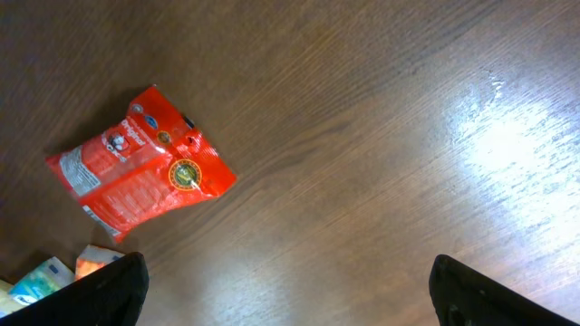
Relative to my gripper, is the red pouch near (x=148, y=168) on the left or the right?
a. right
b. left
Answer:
b. left
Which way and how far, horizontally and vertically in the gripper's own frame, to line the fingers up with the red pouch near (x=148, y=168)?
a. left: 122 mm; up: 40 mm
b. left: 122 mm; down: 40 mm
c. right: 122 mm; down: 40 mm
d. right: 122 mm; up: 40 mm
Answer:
b. left: 122 mm; down: 40 mm
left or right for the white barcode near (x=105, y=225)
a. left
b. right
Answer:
a. left
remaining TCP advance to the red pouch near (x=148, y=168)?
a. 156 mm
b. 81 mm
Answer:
a. 156 mm
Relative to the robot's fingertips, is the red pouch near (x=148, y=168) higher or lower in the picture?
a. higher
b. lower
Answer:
a. higher
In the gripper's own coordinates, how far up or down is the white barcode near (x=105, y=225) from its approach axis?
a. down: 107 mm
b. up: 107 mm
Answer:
a. down: 107 mm
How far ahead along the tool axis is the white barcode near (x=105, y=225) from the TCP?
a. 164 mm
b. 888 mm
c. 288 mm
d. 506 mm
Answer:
a. 164 mm
